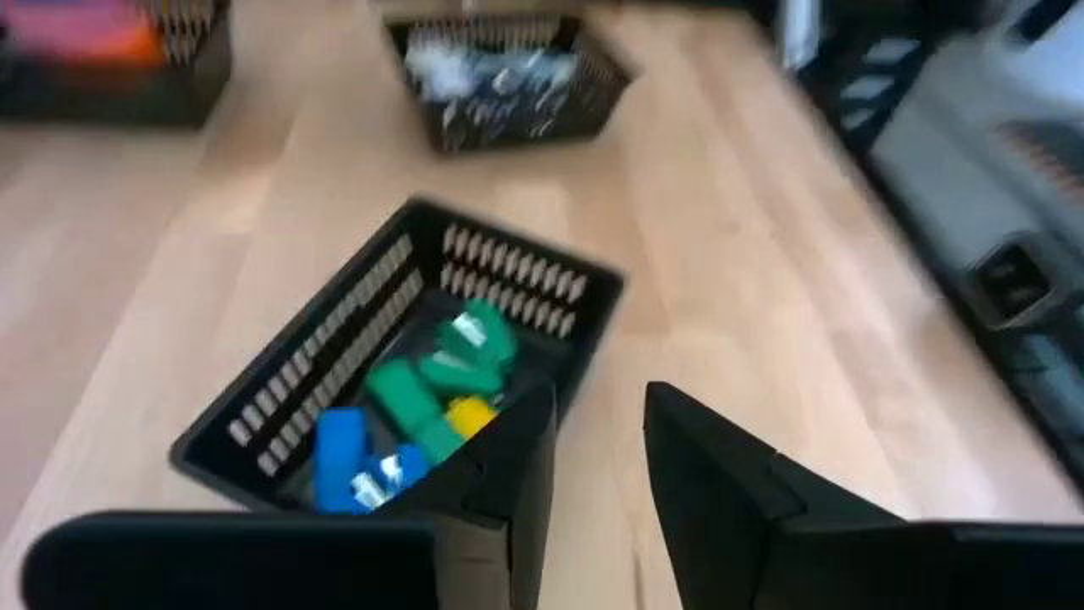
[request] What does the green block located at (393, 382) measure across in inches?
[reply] Roughly 0.8 inches.
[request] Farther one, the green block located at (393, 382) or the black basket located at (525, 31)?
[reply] The black basket.
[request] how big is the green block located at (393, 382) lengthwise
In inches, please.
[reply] Roughly 1.3 inches at its longest.
